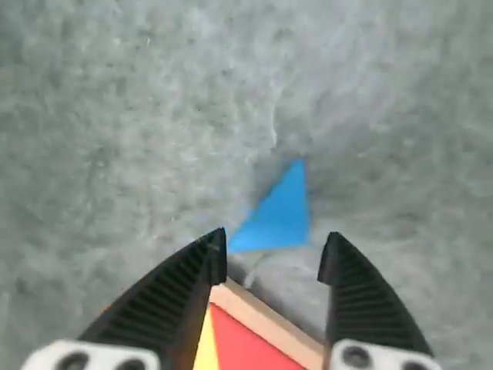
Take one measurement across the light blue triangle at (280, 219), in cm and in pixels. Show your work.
Actual span ≈ 2.8 cm
Edges: (259, 201), (307, 242)
Span in the image = √((307 − 259)² + (242 − 201)²) = 63 px
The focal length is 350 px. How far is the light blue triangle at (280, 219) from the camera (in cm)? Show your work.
Depth = focal length × actual span ÷ span in the image = 350 × 2.8 ÷ 63 = 15.6 cm
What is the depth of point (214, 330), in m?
0.160
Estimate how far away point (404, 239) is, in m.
0.157
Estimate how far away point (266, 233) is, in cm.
15.5
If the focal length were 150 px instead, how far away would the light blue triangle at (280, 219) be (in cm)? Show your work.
Depth = focal length × actual span ÷ span in the image = 150 × 2.8 ÷ 63 = 6.7 cm
